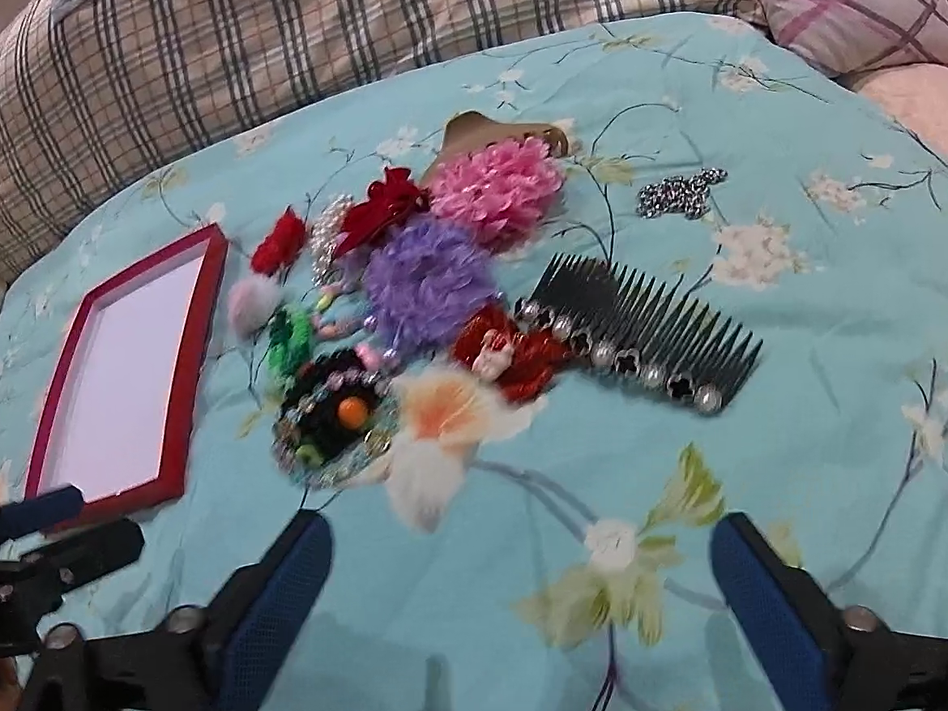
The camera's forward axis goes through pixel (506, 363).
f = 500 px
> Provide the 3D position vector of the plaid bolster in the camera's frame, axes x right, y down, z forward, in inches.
(-7.9, -17.2, 17.5)
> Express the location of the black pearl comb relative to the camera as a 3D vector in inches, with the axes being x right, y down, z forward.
(2.4, -0.9, 8.7)
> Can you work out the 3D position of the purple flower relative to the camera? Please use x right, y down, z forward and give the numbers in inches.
(-1.9, -1.9, 10.1)
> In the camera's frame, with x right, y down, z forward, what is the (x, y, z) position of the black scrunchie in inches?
(-3.6, 0.9, 9.2)
